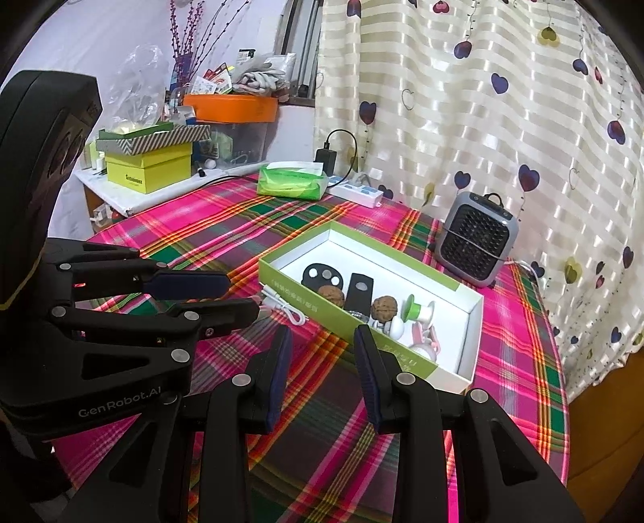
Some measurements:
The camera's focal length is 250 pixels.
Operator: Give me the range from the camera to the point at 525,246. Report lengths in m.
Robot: 0.466 m
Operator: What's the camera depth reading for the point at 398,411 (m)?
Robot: 0.067 m
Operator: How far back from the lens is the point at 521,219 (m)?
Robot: 0.455 m
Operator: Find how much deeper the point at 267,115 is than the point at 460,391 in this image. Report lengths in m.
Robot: 0.415 m
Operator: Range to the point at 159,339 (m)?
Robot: 0.080 m
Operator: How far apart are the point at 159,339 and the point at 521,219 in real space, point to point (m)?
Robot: 0.691 m
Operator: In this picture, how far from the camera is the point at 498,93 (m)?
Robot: 0.329 m
